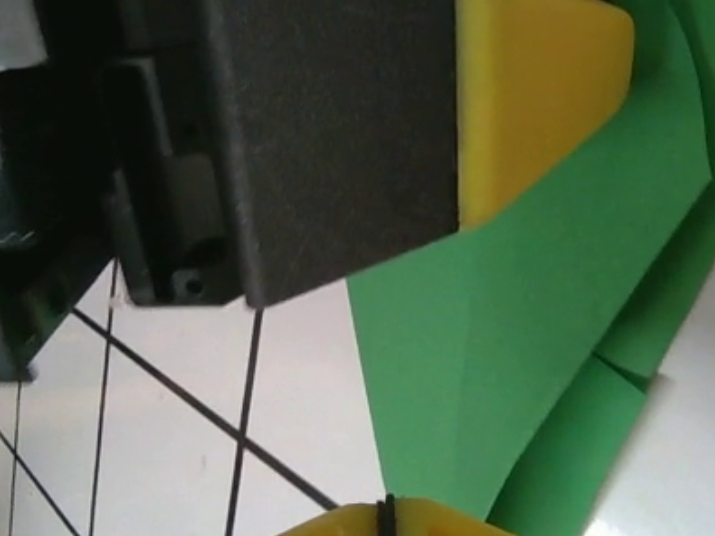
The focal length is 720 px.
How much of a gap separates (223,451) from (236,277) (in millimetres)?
135

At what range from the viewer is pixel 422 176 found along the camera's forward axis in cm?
9.9

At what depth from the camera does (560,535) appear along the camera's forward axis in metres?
0.141

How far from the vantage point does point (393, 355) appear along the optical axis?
0.571 feet

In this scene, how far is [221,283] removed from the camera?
11.4 centimetres

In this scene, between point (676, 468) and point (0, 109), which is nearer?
point (0, 109)

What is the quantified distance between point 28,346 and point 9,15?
44 mm

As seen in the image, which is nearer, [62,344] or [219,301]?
[219,301]

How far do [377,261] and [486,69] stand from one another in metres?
0.031

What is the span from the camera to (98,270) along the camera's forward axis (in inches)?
4.67

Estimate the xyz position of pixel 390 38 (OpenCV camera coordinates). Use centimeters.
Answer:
(0.4, -2.9, 9.1)

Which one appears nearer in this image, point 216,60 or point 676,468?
point 216,60

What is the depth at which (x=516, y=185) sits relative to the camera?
10.6 cm

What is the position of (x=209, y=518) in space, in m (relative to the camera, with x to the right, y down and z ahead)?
(-0.050, 0.084, 0.240)

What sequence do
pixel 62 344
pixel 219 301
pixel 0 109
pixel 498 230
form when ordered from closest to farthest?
pixel 0 109 < pixel 219 301 < pixel 498 230 < pixel 62 344

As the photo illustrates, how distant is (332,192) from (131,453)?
21.8 cm

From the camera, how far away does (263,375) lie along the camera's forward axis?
215mm

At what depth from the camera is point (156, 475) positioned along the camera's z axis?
0.267 metres

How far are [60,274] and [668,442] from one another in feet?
0.347

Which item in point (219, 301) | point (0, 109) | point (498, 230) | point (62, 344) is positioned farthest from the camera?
point (62, 344)

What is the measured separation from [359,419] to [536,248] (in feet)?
0.226

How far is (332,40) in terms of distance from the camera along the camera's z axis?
0.090 m

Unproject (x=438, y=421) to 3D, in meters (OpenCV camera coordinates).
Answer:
(0.019, 0.035, 0.164)
